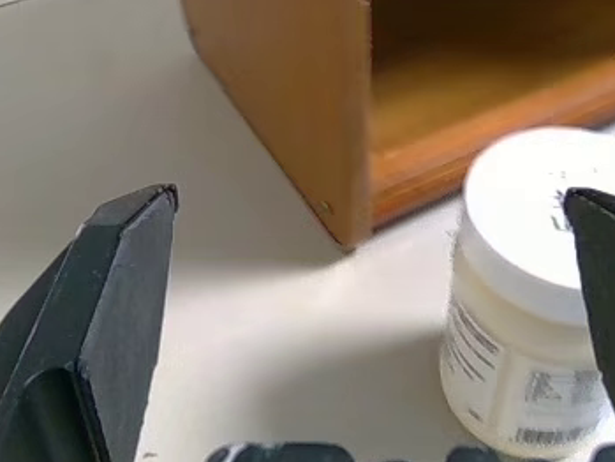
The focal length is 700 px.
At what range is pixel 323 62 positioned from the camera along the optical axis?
7.62 inches

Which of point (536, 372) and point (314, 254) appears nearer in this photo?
point (536, 372)

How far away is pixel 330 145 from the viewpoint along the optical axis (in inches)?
8.39

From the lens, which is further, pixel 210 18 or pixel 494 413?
pixel 210 18

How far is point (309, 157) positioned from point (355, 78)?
0.056 meters

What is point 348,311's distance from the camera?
22.8 cm

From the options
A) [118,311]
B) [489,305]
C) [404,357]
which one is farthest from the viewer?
[404,357]

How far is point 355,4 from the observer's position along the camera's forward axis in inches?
6.71

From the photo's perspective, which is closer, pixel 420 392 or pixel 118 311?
pixel 118 311

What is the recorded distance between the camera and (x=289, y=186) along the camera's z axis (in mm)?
268

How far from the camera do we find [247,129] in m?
0.292

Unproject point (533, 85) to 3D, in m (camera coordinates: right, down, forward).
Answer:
(0.091, -0.058, 0.272)

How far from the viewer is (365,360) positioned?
214mm

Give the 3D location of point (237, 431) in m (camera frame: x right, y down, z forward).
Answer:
(-0.020, 0.057, 0.203)

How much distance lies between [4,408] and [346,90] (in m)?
0.139

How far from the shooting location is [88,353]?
72 mm

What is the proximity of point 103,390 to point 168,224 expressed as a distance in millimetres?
37

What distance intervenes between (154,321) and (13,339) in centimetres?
2.8

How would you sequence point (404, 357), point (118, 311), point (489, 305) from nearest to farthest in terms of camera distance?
point (118, 311), point (489, 305), point (404, 357)

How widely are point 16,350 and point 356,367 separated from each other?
151 mm

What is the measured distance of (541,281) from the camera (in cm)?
14.0

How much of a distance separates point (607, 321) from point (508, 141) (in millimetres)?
75

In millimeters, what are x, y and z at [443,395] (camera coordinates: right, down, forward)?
(39, 47, 203)
